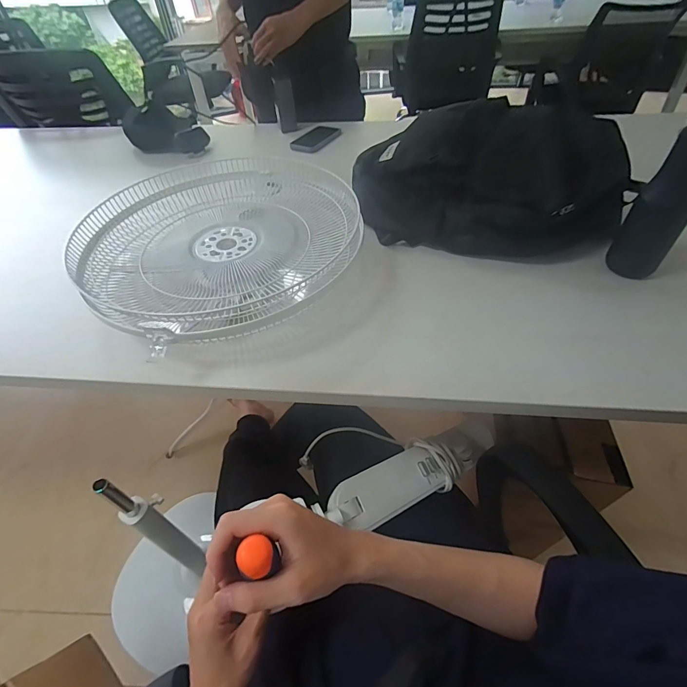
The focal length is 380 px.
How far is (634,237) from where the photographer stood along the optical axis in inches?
22.61

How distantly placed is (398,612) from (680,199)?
625mm

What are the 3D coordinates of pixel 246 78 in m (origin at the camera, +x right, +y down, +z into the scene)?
(-0.285, -0.776, 1.119)

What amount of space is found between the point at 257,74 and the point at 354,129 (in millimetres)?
324

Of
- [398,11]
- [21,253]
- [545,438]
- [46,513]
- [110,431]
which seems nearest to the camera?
[545,438]

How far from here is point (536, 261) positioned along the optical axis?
2.028ft

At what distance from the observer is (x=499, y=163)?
2.059 ft

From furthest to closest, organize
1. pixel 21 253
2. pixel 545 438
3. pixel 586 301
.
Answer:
pixel 21 253 → pixel 545 438 → pixel 586 301

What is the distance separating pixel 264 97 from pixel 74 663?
131.2 cm

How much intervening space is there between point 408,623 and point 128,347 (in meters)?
0.515

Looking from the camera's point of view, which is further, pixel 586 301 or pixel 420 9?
pixel 420 9

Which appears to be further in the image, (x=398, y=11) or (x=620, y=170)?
(x=398, y=11)

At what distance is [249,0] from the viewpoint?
3.472ft

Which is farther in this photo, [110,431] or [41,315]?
[110,431]

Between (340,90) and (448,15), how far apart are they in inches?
37.70

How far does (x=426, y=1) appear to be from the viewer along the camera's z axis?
1.613m

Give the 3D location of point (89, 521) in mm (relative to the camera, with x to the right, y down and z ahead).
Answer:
(-749, 526, 1127)

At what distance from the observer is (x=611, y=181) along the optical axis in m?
0.611

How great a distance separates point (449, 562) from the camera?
0.363 metres

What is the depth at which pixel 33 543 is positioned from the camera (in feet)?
3.654

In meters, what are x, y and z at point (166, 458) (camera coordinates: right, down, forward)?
(-0.580, 0.377, 1.254)

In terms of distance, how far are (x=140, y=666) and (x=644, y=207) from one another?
1.349 metres

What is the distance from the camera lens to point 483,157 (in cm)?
62.9
